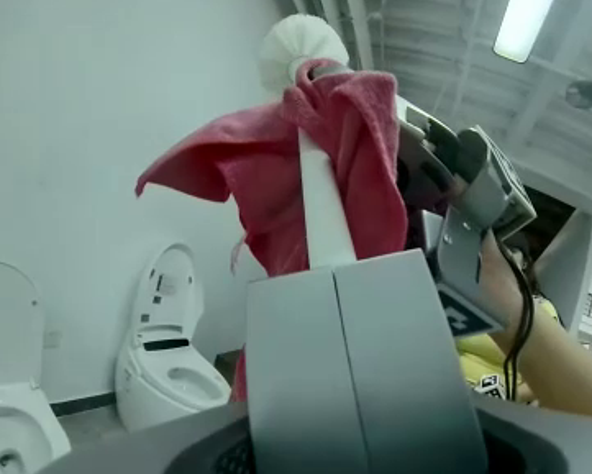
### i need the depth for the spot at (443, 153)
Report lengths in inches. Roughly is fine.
6 in.

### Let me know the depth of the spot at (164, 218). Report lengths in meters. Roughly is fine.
1.37 m.

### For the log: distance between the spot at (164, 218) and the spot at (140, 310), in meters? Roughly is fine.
0.50 m.

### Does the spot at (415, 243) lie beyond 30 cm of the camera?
No.

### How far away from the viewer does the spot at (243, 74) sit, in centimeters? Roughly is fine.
152 cm.

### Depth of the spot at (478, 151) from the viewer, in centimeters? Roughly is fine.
14 cm.

